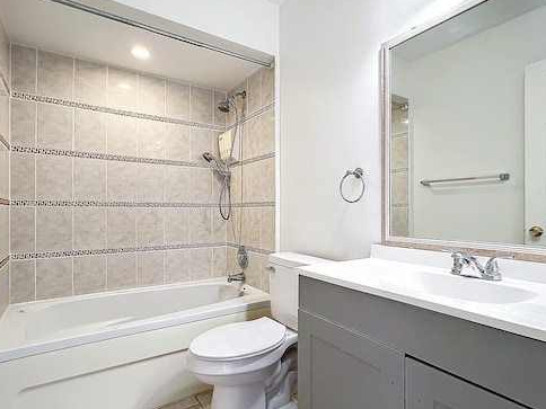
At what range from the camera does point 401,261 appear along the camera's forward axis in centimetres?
137

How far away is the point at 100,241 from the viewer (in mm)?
2355

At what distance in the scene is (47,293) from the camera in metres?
2.16

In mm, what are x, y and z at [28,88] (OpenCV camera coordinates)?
(-1604, -761, 2136)

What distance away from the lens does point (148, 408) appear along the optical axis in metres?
1.70

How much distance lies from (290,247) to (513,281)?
1.29m

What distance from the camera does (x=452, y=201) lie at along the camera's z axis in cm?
126

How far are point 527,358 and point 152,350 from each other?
1.68 meters

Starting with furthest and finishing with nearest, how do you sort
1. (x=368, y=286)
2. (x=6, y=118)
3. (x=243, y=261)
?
(x=243, y=261), (x=6, y=118), (x=368, y=286)

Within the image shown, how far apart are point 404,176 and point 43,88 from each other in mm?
2361

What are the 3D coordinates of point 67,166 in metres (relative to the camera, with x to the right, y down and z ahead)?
(-1.44, -0.26, 2.25)

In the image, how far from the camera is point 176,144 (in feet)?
8.77

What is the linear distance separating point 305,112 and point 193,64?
3.25 ft

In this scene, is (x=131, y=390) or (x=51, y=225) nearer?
(x=131, y=390)

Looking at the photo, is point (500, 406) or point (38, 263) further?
point (38, 263)

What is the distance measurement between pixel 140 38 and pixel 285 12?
96 centimetres

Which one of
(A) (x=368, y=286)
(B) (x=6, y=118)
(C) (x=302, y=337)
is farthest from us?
(B) (x=6, y=118)

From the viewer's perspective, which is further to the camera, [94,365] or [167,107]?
[167,107]

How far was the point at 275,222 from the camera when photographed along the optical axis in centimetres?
223

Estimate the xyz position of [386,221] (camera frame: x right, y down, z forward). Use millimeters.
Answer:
(533, 81, 1465)

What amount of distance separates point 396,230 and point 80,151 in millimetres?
2183

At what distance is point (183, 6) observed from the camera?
1853 millimetres

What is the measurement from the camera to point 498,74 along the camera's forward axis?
1143mm
